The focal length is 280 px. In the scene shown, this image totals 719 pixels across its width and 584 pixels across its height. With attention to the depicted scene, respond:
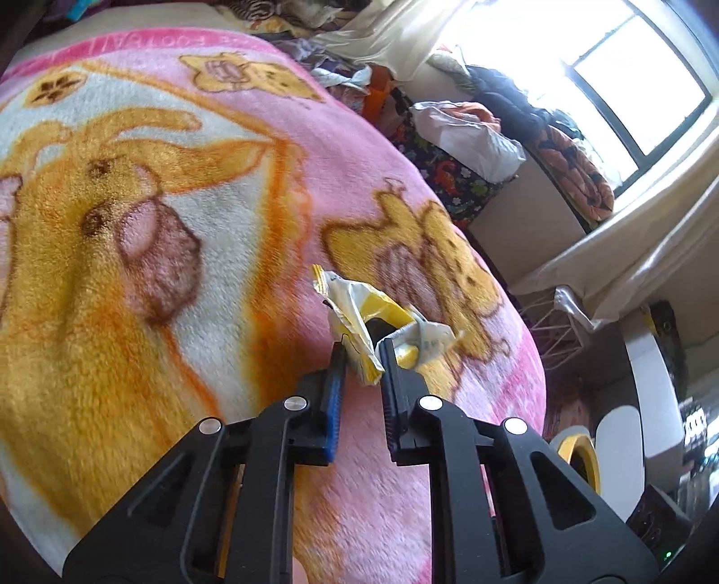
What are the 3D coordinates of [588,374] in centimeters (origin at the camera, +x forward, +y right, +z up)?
(107.7, 126.9, -49.2)

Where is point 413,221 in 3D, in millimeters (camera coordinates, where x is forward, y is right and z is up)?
(254, 52, 61)

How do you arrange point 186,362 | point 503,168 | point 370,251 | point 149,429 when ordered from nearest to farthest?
1. point 149,429
2. point 186,362
3. point 370,251
4. point 503,168

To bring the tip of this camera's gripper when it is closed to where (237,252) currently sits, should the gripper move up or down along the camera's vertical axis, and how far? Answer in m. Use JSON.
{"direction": "up", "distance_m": 0.053}

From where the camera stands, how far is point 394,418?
0.250ft

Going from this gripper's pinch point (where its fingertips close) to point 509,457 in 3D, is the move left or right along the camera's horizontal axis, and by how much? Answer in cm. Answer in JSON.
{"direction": "right", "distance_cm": 4.0}

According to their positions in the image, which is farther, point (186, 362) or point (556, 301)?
point (556, 301)

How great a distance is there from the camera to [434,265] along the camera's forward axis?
0.243 m

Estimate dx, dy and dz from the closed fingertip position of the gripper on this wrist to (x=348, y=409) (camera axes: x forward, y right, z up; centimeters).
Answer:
(0.6, -0.6, -3.1)

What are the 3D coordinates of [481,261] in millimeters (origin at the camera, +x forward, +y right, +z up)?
(334, 160, 32)

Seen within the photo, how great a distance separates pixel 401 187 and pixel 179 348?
0.249m

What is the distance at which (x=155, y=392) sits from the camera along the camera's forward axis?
0.081 m

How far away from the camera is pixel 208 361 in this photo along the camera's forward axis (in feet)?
0.340

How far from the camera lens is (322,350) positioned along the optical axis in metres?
0.144

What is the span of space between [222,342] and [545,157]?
1.494 metres

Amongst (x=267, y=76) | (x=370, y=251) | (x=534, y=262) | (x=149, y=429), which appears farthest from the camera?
(x=534, y=262)

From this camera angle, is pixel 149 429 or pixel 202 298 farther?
pixel 202 298

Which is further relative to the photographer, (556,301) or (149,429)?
(556,301)

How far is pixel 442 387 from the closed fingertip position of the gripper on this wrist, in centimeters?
9.6

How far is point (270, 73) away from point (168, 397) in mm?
444

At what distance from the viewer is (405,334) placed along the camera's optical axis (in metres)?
0.129

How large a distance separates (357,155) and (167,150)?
19.3 centimetres

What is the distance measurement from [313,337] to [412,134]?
42.01 inches

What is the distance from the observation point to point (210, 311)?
11.4cm

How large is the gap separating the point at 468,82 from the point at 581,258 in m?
1.065

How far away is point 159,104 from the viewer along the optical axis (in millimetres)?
162

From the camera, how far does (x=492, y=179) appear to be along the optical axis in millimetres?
924
